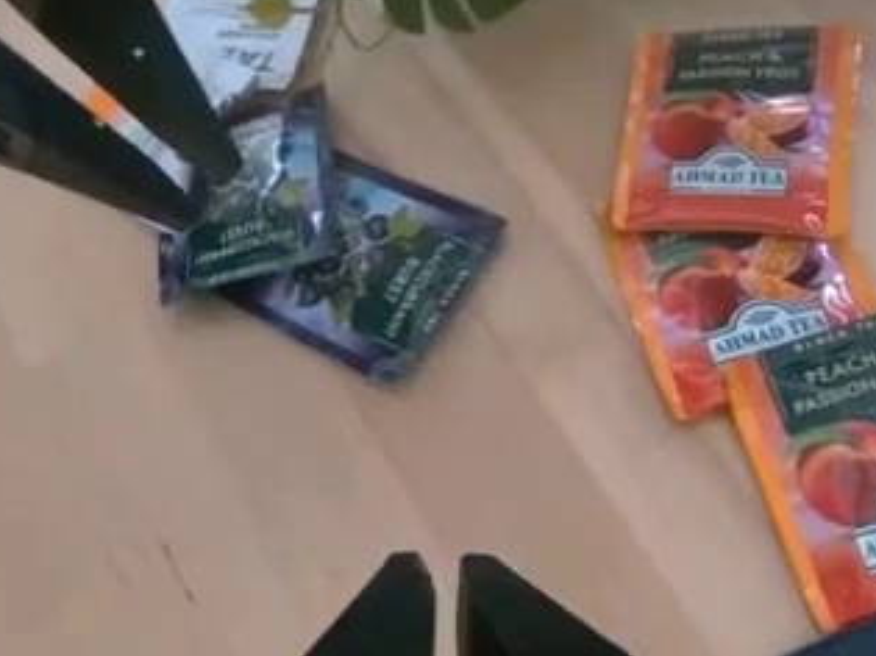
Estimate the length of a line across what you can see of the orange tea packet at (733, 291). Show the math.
Real size ≈ 6.2 cm
Edges: (638, 331), (844, 247)
Size in the image = sqrt((844 - 638)^2 + (331 - 247)^2) = 222 px
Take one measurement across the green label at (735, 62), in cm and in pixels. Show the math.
Real size ≈ 4.3 cm
Edges: (671, 62), (816, 62)
Size in the image = 816 - 671 = 145 px
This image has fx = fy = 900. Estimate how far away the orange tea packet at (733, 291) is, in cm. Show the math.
Depth = focal length * real size / size in the image = 900 * 6.2 / 222 = 25.1 cm
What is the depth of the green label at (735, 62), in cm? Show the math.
Depth = focal length * real size / size in the image = 900 * 4.3 / 145 = 26.7 cm
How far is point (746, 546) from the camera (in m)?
0.242
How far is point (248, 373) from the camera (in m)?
0.295
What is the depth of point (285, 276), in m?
0.299
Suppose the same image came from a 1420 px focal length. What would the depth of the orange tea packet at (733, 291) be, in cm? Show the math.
Depth = focal length * real size / size in the image = 1420 * 6.2 / 222 = 39.7 cm
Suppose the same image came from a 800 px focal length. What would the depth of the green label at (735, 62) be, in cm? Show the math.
Depth = focal length * real size / size in the image = 800 * 4.3 / 145 = 23.7 cm
